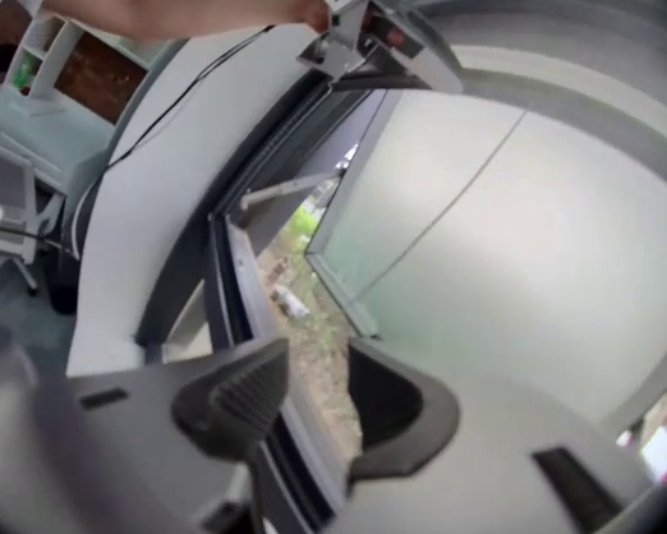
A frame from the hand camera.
- shallower of the surface at (368, 139) and the surface at (189, 83): The surface at (189, 83).
- the surface at (404, 104) depth estimate: 40.8 centimetres.
- more distant of the surface at (418, 153) / the surface at (483, 268): The surface at (418, 153).
- depth of the surface at (446, 360): 34.4 centimetres.
- distance from camera to the surface at (145, 217): 35.0 centimetres.
